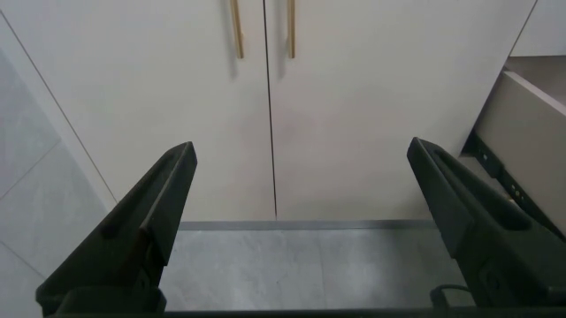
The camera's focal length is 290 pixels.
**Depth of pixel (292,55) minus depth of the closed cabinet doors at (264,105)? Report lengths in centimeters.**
Approx. -7.8 cm.

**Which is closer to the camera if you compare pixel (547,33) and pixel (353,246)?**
Pixel (547,33).

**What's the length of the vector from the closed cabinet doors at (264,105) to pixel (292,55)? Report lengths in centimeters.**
Approx. 11.1 cm.

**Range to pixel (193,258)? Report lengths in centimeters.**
Approx. 77.1 cm.

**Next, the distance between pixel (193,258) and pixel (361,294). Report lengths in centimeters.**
Approx. 44.0 cm.

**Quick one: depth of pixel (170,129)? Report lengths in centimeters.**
Approx. 55.3 cm.

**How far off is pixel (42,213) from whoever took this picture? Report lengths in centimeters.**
Approx. 53.9 cm.

